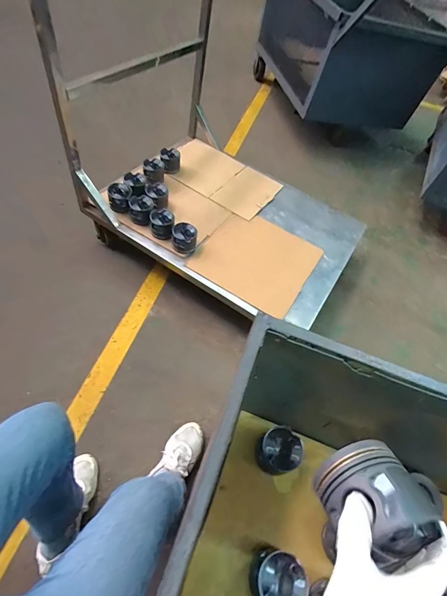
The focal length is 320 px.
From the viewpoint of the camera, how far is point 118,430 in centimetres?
97.8

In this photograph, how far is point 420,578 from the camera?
0.260 meters

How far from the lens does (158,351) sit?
1.152 m

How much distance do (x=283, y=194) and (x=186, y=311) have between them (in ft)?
2.335

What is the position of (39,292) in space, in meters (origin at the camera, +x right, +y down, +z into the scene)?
(-0.727, -0.022, 1.261)

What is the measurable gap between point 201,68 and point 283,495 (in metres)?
1.742

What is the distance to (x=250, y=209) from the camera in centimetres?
139.2

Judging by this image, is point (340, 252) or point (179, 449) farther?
point (340, 252)

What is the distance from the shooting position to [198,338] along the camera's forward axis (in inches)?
47.01

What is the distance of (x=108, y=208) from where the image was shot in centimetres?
122.7

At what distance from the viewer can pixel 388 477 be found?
0.928 feet

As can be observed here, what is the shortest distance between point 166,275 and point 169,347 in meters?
0.330

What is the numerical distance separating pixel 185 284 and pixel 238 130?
4.907 ft

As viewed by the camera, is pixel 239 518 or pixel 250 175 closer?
pixel 239 518

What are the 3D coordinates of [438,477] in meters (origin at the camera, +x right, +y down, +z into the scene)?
(0.481, 0.402, 0.713)

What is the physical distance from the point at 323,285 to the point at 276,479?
2.372 feet

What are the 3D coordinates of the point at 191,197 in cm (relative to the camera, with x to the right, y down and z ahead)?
(-13.3, -42.1, 133.7)

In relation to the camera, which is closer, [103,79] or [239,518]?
[239,518]

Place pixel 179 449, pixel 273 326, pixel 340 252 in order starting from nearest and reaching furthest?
1. pixel 273 326
2. pixel 179 449
3. pixel 340 252

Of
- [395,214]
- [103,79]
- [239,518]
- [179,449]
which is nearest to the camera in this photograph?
[239,518]

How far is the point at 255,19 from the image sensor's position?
2171mm

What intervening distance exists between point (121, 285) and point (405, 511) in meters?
1.230

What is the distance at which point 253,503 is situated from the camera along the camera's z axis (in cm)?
66.7
